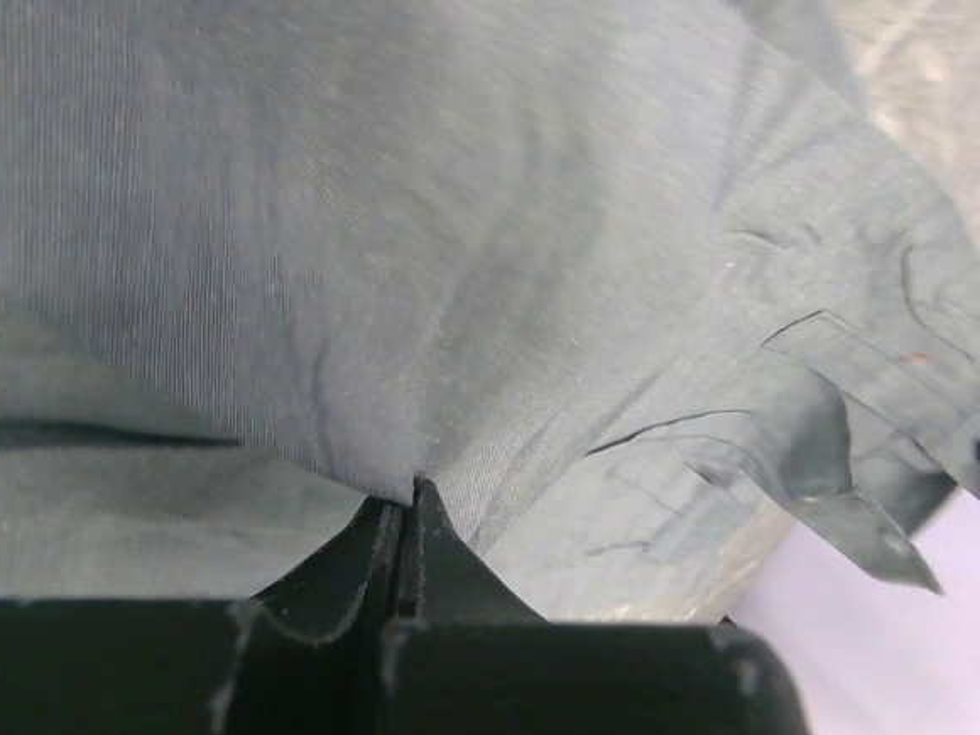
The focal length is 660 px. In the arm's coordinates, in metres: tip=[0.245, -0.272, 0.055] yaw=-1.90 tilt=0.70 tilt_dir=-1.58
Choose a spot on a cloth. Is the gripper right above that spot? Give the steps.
Cloth: pixel (595, 266)
Spot straight below the gripper: (332, 412)
Gap right in the image ≈ 0.098 m
Gap up in the image ≈ 0.011 m
Image right, in the arm's axes = (cos(yaw), sin(yaw)) = (cos(-1.90), sin(-1.90)) = (-0.323, -0.946)
Image up, in the arm's axes = (-sin(yaw), cos(yaw)) = (0.946, -0.323)
Move = gap right * image right + gap up * image up = 0.098 * (-0.323, -0.946) + 0.011 * (0.946, -0.323) = (-0.021, -0.096) m
Target = tip + move = (0.245, -0.272) + (-0.021, -0.096) = (0.224, -0.368) m
Length of the move = sqrt((-0.021)^2 + (-0.096)^2) = 0.098 m
Lined up (within 0.02 m)? 0.098 >= 0.02, so no
